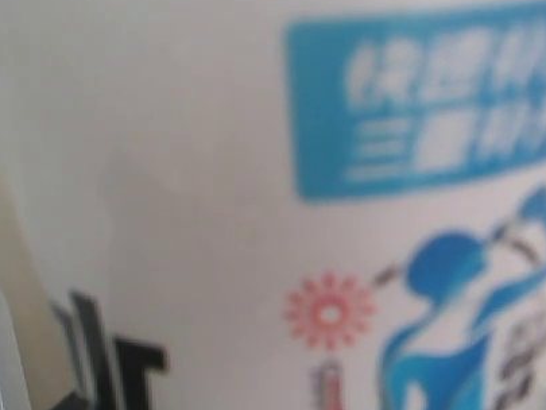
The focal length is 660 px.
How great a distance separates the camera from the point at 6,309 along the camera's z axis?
22.2cm

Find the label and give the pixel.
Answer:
(335, 265)

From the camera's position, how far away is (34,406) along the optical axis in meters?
0.188

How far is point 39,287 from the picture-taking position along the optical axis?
236 millimetres

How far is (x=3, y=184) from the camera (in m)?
0.306
